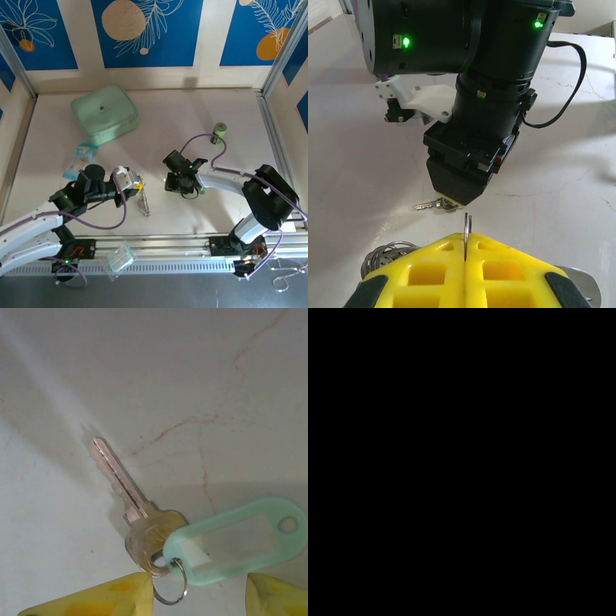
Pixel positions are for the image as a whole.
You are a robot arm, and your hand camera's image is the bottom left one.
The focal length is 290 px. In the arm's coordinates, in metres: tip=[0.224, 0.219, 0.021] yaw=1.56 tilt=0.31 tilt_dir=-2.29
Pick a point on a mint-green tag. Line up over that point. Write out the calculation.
Mint-green tag: at (242, 540)
Going straight down, the gripper lands at: (205, 573)
Offset right in the picture ≈ 0.012 m
Offset up in the picture ≈ 0.014 m
Picture right, in the arm's axes = (cos(yaw), sin(yaw)) = (cos(1.56), sin(1.56)) = (0.011, 1.000)
Picture up, in the arm's axes = (-sin(yaw), cos(yaw)) = (-1.000, 0.011)
Move = offset right × picture right + offset up × picture up = 0.012 × (0.011, 1.000) + 0.014 × (-1.000, 0.011) = (-0.014, 0.012) m
Goal = tip + move = (0.224, 0.219) + (-0.014, 0.012) = (0.210, 0.231) m
Distance to move = √((-0.014)² + 0.012²) = 0.018 m
Lined up before moving (within 0.02 m)? 0.018 < 0.02, so yes
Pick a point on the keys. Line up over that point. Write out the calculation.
Keys: at (138, 516)
Going straight down, the gripper lands at: (205, 573)
Offset right in the picture ≈ -0.024 m
Offset up in the picture ≈ 0.020 m
Picture right, in the arm's axes = (cos(yaw), sin(yaw)) = (cos(1.56), sin(1.56)) = (0.011, 1.000)
Picture up, in the arm's axes = (-sin(yaw), cos(yaw)) = (-1.000, 0.011)
Move = offset right × picture right + offset up × picture up = -0.024 × (0.011, 1.000) + 0.020 × (-1.000, 0.011) = (-0.020, -0.024) m
Goal = tip + move = (0.224, 0.219) + (-0.020, -0.024) = (0.204, 0.195) m
Distance to move = √((-0.020)² + (-0.024)²) = 0.031 m
Lined up before moving (within 0.02 m)? 0.031 ≥ 0.02, so no
